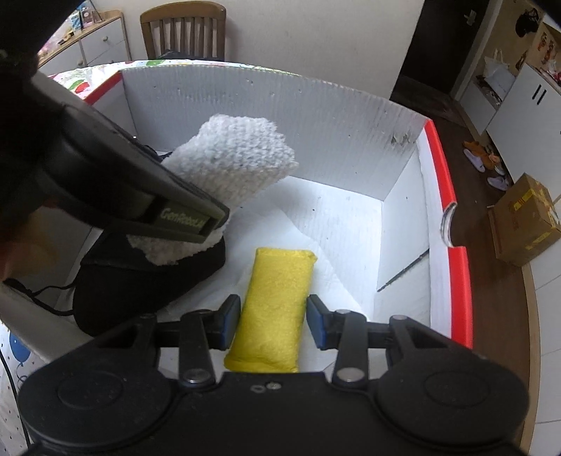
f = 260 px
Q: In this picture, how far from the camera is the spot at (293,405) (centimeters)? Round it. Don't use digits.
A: Five centimetres.
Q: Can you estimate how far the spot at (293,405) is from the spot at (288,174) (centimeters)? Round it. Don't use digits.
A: Seventeen centimetres.
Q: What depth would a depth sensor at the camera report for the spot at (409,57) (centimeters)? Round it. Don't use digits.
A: One hundred eighty-one centimetres.
